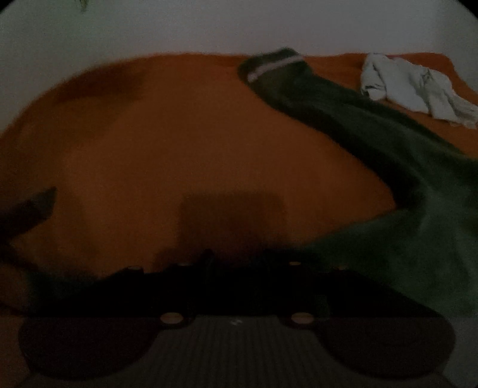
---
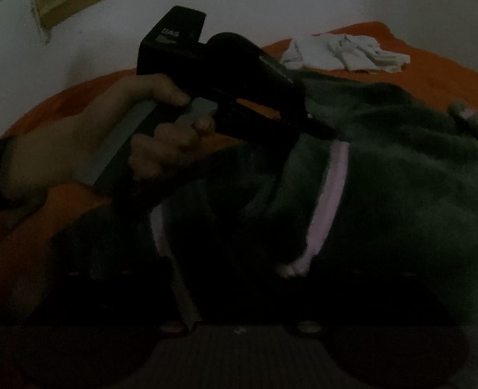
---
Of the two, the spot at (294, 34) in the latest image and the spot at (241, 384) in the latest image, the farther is the spot at (294, 34) in the latest image.
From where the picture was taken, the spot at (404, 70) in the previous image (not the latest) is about 33.7 cm away.
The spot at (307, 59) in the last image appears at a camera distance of 43.8 cm.
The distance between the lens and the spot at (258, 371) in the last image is 4.0 cm.
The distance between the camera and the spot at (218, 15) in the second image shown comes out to 59.6 cm.
